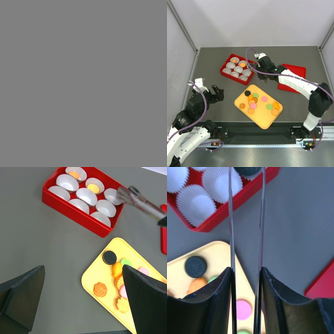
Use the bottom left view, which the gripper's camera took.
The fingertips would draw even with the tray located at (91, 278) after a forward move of 4 inches.
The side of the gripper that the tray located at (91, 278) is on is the right.
